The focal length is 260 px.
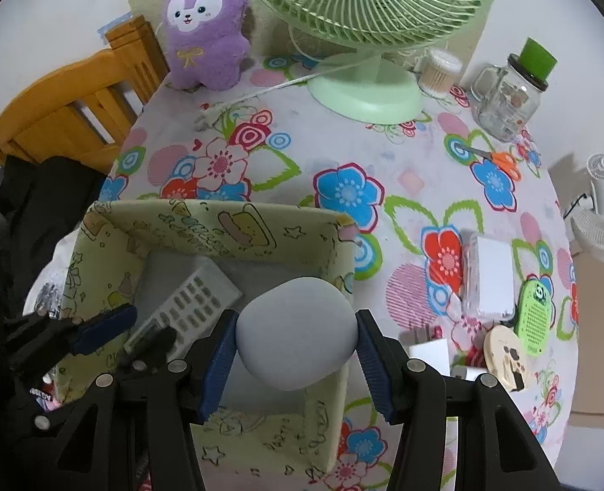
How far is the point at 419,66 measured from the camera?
1.064ft

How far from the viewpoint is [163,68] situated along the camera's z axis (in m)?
0.35

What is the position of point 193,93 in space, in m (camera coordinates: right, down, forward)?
(-0.170, -0.241, 0.329)

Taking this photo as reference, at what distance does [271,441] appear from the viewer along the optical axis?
0.406ft

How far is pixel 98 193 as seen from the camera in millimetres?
592

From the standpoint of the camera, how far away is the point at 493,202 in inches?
10.31

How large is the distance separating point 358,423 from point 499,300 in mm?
176

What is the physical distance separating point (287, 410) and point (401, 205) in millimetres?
225

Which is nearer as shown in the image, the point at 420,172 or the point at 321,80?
the point at 420,172

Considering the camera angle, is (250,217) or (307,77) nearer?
(250,217)

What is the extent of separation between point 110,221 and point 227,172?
5.57 inches

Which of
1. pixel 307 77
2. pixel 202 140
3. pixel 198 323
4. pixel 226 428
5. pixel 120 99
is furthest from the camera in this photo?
pixel 120 99

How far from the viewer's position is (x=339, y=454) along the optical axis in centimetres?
17.3

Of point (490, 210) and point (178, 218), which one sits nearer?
point (178, 218)

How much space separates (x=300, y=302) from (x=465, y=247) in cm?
21.8

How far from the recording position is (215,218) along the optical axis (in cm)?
15.4

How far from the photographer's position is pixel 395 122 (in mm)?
299

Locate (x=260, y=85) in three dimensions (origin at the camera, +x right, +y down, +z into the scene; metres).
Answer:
(-0.061, -0.239, 0.328)

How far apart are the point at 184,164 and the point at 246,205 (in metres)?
0.19

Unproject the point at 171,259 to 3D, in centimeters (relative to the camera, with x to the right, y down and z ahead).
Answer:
(-12.4, 1.3, 22.1)

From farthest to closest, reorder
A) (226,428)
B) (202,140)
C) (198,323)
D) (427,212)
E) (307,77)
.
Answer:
(307,77) → (202,140) → (427,212) → (198,323) → (226,428)

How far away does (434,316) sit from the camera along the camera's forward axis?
216 mm

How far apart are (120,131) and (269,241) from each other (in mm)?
592
